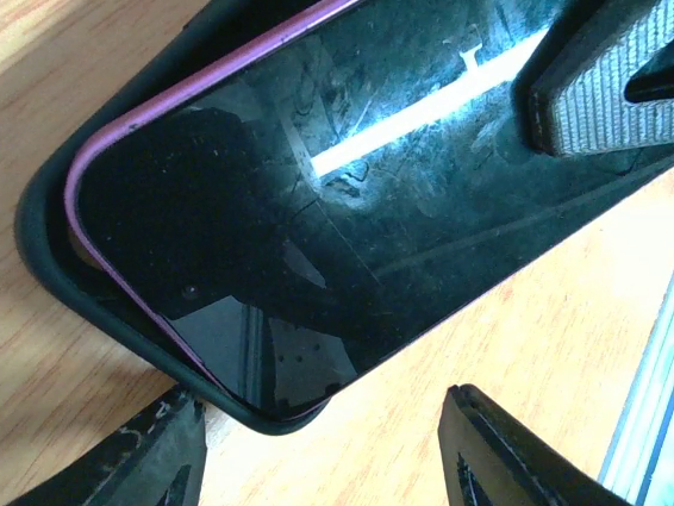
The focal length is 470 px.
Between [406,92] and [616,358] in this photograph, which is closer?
[406,92]

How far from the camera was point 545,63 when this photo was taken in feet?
0.28

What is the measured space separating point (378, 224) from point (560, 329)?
16.1 centimetres

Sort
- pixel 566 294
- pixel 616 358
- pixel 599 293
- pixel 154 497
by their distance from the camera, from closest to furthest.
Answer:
pixel 154 497
pixel 566 294
pixel 599 293
pixel 616 358

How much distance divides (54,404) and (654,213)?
31.5 cm

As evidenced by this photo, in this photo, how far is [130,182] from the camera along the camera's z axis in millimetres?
67

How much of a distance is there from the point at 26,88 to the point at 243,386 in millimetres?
64

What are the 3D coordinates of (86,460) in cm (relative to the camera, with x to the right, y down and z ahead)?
(-3.3, 2.7, 6.0)

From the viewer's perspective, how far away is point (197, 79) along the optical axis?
66 millimetres

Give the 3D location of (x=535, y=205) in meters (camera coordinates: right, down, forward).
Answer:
(0.042, -0.010, 0.099)

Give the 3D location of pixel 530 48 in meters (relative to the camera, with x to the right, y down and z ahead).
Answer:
(0.035, -0.037, 0.084)

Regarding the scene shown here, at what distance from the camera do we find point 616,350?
26.2cm

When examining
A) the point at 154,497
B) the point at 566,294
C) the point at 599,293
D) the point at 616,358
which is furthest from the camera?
the point at 616,358

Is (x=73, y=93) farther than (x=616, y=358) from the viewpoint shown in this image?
No

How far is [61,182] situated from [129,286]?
0.02m

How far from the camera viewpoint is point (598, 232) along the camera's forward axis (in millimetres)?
230

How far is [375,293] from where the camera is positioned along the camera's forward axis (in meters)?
0.09

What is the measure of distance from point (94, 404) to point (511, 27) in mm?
101

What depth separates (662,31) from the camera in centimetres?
8.0

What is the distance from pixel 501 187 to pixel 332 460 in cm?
8.5

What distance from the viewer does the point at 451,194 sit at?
9.1 centimetres

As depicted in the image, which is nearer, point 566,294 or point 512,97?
point 512,97

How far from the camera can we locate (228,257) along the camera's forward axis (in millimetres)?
77
